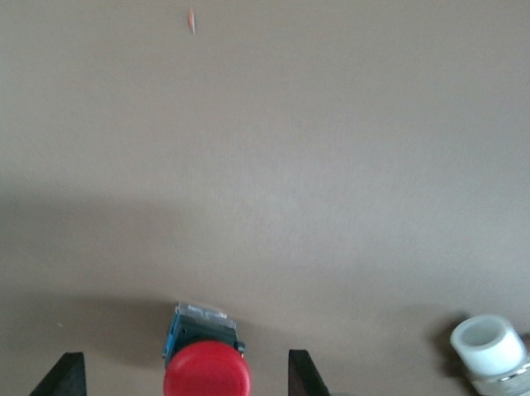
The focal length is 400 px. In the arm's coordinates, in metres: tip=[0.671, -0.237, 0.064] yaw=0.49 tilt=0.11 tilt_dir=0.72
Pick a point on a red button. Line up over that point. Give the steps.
Red button: pixel (207, 383)
Spot straight below the gripper: (187, 364)
Error right in the picture ≈ 0.007 m
Error up in the picture ≈ -0.007 m
Picture right, in the arm's axes = (cos(yaw), sin(yaw)) = (cos(0.49), sin(0.49)) = (0.882, 0.471)
Picture up, in the arm's axes = (-sin(yaw), cos(yaw)) = (-0.471, 0.882)
Move = error right × picture right + error up × picture up = 0.007 × (0.882, 0.471) + (-0.007) × (-0.471, 0.882) = (0.009, -0.003) m
Goal = tip + move = (0.671, -0.237) + (0.009, -0.003) = (0.680, -0.240) m
Distance to move = √(0.009² + (-0.003)²) = 0.009 m
Lined up already (within 0.02 m)? 0.009 < 0.02, so yes
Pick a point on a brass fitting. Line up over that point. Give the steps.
Brass fitting: pixel (492, 348)
Spot straight below the gripper: (187, 364)
Error right in the picture ≈ 0.174 m
Error up in the picture ≈ -0.022 m (as if seen from straight overhead; perspective puts the point's pixel above the landing spot)
Picture right, in the arm's axes = (cos(yaw), sin(yaw)) = (cos(0.49), sin(0.49)) = (0.882, 0.471)
Picture up, in the arm's axes = (-sin(yaw), cos(yaw)) = (-0.471, 0.882)
Move = error right × picture right + error up × picture up = 0.174 × (0.882, 0.471) + (-0.022) × (-0.471, 0.882) = (0.164, 0.063) m
Goal = tip + move = (0.671, -0.237) + (0.164, 0.063) = (0.835, -0.174) m
Distance to move = √(0.164² + 0.063²) = 0.176 m
Lined up already (within 0.02 m)? 0.176 ≥ 0.02, so no
